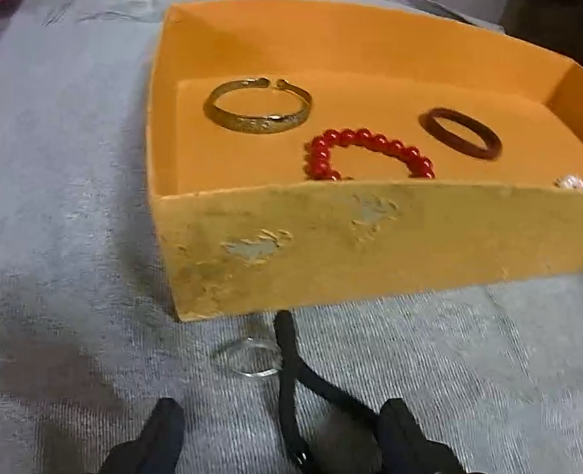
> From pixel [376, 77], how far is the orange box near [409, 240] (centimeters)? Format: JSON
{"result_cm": 20.7}
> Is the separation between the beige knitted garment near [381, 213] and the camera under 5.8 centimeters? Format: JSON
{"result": null}
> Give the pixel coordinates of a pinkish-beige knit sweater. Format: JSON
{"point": null}
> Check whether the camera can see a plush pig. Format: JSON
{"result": false}
